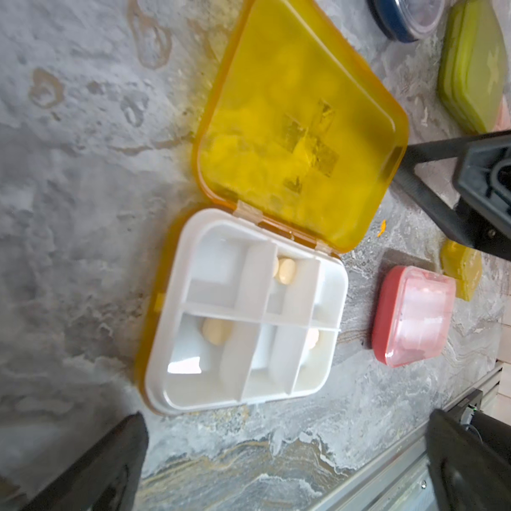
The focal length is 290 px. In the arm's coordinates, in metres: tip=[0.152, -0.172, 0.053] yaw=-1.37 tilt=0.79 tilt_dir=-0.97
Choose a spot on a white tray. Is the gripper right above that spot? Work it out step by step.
White tray: at (262, 368)
Where the gripper would land: (247, 393)
Error right in the picture ≈ 0.016 m
Error up in the picture ≈ -0.001 m
Picture right, in the arm's axes = (cos(yaw), sin(yaw)) = (cos(-1.37), sin(-1.37)) = (0.199, -0.980)
Picture up, in the arm's axes = (-sin(yaw), cos(yaw)) = (0.980, 0.199)
Move = error right × picture right + error up × picture up = 0.016 × (0.199, -0.980) + (-0.001) × (0.980, 0.199) = (0.002, -0.016) m
New position = tip + move = (0.152, -0.172) + (0.002, -0.016) = (0.154, -0.188) m
Distance to move = √(0.002² + (-0.016)²) = 0.016 m
Lined up (within 0.02 m)? 0.016 < 0.02, so yes
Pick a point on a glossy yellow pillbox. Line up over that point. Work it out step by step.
Glossy yellow pillbox: at (302, 141)
Where the gripper would land: (247, 393)
Error right in the picture ≈ 0.047 m
Error up in the picture ≈ 0.094 m
Picture right, in the arm's axes = (cos(yaw), sin(yaw)) = (cos(-1.37), sin(-1.37)) = (0.199, -0.980)
Picture up, in the arm's axes = (-sin(yaw), cos(yaw)) = (0.980, 0.199)
Move = error right × picture right + error up × picture up = 0.047 × (0.199, -0.980) + 0.094 × (0.980, 0.199) = (0.101, -0.027) m
New position = tip + move = (0.152, -0.172) + (0.101, -0.027) = (0.253, -0.199) m
Distance to move = √(0.101² + (-0.027)²) = 0.105 m
Lined up before the move (within 0.02 m)? 0.105 ≥ 0.02, so no
